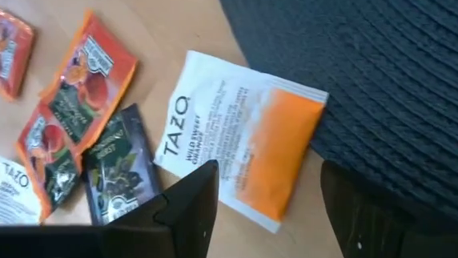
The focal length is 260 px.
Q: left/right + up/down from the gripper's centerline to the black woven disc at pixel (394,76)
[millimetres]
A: Slide 44 mm to the right and 41 mm up.
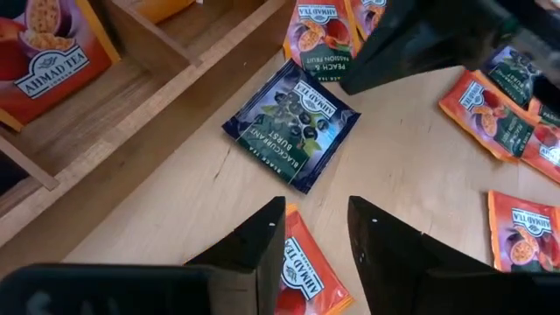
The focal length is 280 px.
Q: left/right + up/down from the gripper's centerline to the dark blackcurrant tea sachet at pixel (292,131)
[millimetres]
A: Slide 4 mm to the left and 11 mm up.
